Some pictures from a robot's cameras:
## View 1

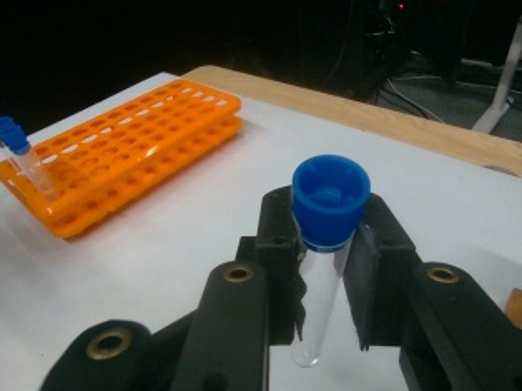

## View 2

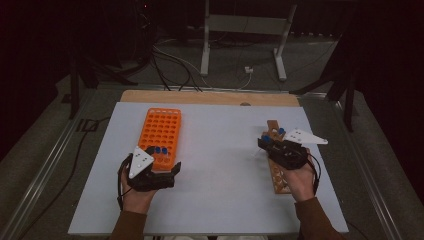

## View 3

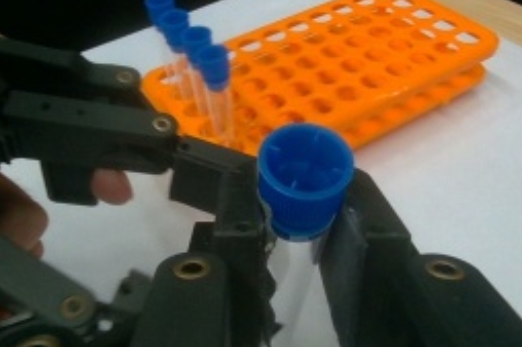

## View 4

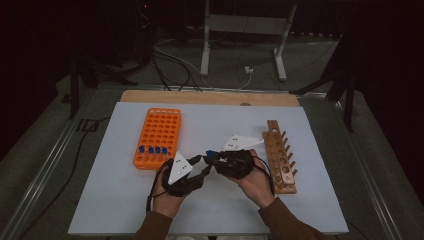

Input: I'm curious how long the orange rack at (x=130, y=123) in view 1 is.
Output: ~9.3in
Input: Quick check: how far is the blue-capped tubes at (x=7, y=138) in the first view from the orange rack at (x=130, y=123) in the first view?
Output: ~5.7in
